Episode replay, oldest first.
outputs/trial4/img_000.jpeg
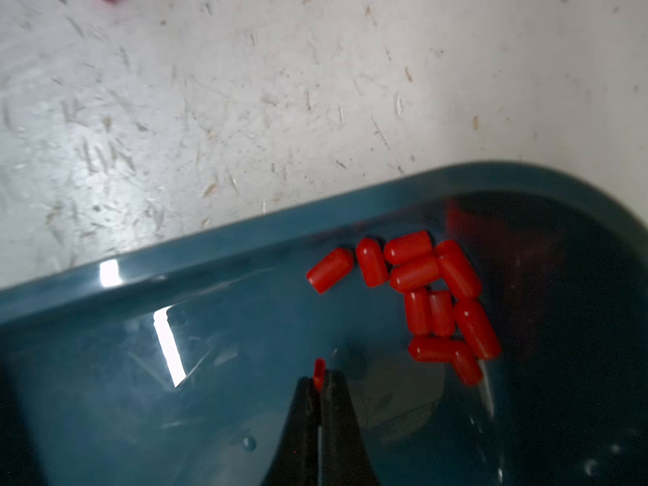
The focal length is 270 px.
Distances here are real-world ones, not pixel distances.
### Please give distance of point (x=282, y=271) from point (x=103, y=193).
A straight line from point (x=282, y=271) to point (x=103, y=193) would be 0.077 m long.

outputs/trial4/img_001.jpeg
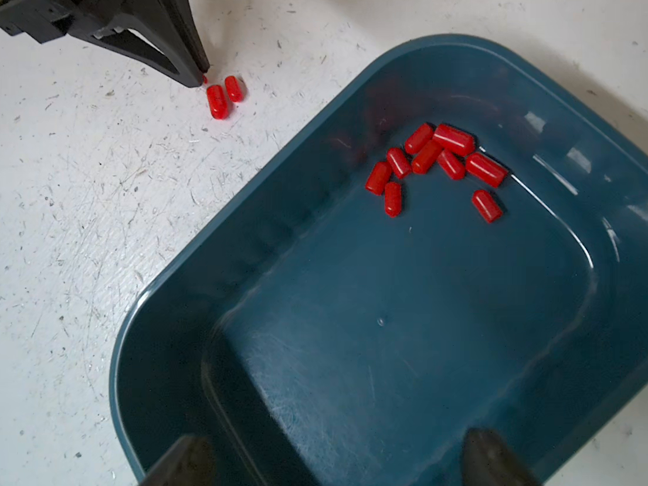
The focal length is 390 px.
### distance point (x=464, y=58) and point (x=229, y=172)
The 3D distance between point (x=464, y=58) and point (x=229, y=172) comes to 0.161 m.

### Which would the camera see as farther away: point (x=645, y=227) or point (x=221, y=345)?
Of the pair point (x=645, y=227) and point (x=221, y=345), the one farther out is point (x=221, y=345).

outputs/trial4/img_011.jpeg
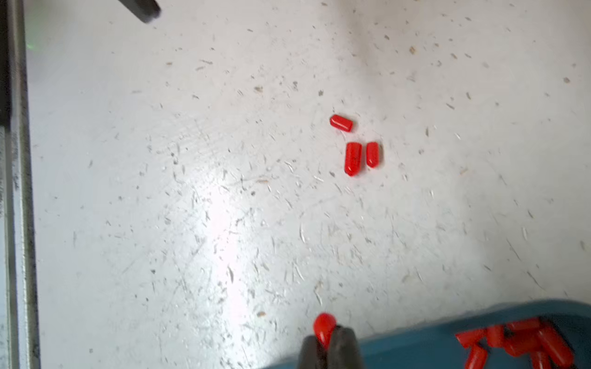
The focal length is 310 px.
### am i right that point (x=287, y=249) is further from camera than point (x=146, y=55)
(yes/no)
no

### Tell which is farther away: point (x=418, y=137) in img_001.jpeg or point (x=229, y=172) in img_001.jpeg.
Of point (x=418, y=137) in img_001.jpeg and point (x=229, y=172) in img_001.jpeg, the one farther from the camera is point (x=229, y=172) in img_001.jpeg.

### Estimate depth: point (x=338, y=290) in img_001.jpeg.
In camera coordinates, point (x=338, y=290) in img_001.jpeg has a depth of 0.238 m.

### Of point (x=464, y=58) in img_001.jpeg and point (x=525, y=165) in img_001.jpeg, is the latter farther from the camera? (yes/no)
yes

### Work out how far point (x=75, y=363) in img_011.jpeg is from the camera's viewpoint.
Point (x=75, y=363) in img_011.jpeg has a depth from the camera of 0.266 m.

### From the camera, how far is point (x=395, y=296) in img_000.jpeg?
The range from the camera to point (x=395, y=296) in img_000.jpeg is 0.117 m.

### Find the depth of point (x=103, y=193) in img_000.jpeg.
The camera is separated from point (x=103, y=193) in img_000.jpeg by 0.104 m.

